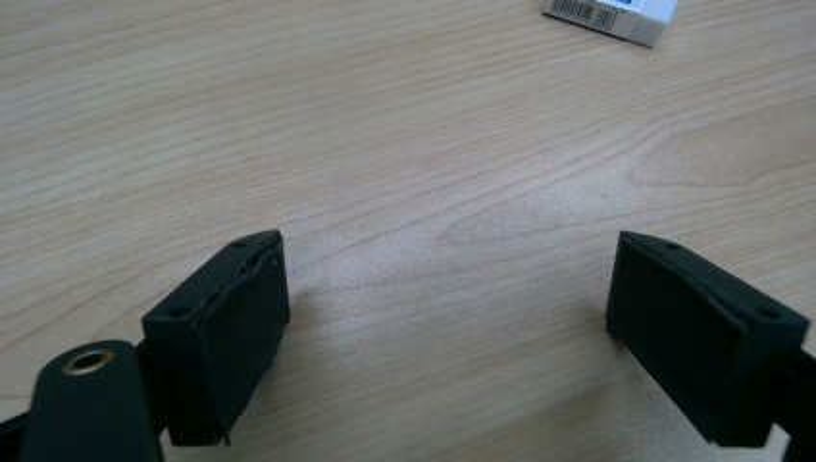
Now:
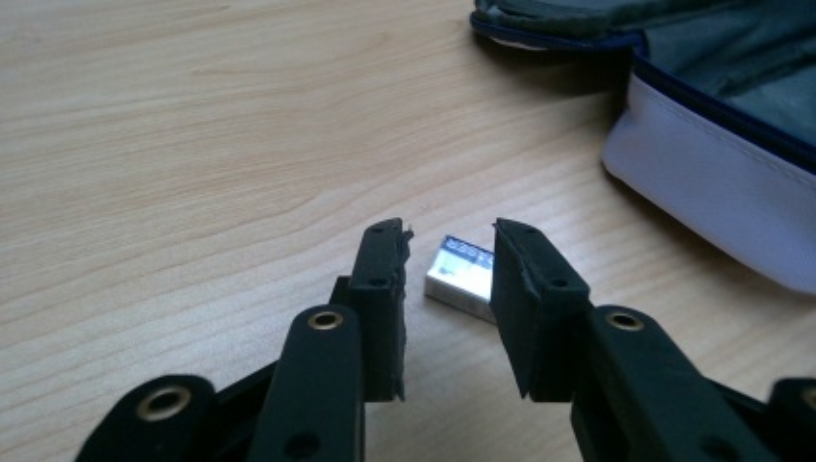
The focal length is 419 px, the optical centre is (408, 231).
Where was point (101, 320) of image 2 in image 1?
[281, 20]
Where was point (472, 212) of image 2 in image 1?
out of view
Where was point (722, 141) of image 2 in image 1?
out of view
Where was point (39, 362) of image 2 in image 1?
[241, 41]
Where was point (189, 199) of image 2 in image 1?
out of view
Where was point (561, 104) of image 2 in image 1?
out of view
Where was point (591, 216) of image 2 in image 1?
out of view
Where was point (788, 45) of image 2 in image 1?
out of view
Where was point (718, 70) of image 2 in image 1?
out of view
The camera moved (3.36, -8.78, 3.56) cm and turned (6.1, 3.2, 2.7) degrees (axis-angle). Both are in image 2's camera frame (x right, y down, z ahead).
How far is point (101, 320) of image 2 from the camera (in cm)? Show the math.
In image 1: (281, 20)
Lens distortion: small
Without the rotation = (281, 20) rotated by (-6.1, -3.2, -2.7) degrees = (253, 76)
Disparity in y = 76 - 320 = -244 px
Pixels from centre = 76 - 231 = -155 px
Depth = (focal length · move down - pixels from centre · move ahead) / disparity = (419 · (-8.78) - (-155) · 3.56) / (-244) = (-3678.82 - (-551.8)) / (-244) = -3127.02 / (-244) = 12.8 cm
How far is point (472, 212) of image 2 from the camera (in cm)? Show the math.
In image 1: out of view, so can't triangulate
Depth by eye ≈ 15.4 cm
